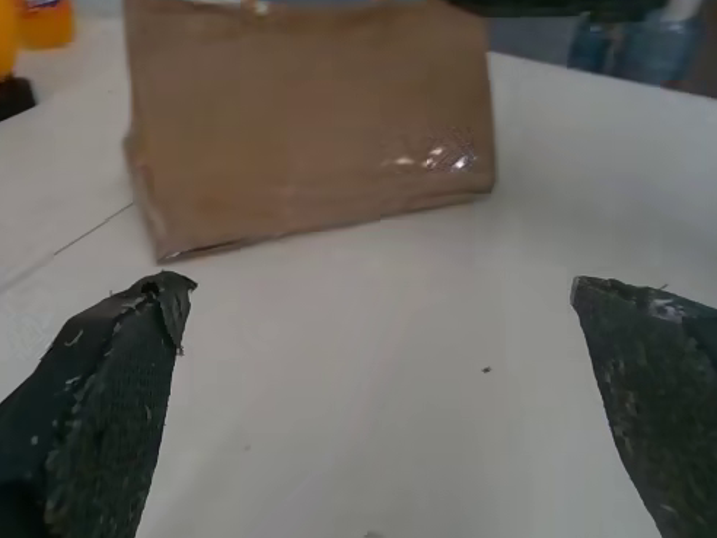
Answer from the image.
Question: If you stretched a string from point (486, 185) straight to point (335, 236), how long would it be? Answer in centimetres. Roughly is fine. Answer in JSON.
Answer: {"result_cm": 10}

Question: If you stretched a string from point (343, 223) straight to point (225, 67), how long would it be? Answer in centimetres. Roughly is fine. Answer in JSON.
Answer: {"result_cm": 11}

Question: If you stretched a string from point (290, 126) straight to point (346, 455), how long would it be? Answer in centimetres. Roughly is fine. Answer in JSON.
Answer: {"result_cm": 18}

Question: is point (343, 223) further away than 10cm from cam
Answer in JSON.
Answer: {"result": true}

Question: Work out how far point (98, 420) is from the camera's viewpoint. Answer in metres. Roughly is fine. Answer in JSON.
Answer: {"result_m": 0.07}

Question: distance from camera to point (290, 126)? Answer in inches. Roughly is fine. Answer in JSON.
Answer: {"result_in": 12}

